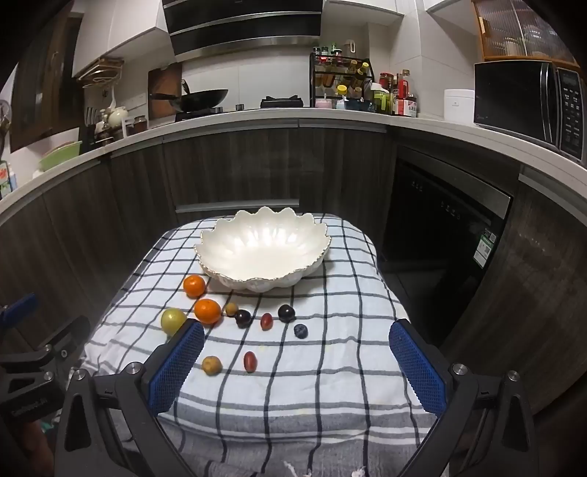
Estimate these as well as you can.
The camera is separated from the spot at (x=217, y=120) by 0.725 meters.
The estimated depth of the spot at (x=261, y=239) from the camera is 0.560 meters.
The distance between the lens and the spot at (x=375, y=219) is 1.005 meters.
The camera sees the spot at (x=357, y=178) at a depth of 0.894 meters.
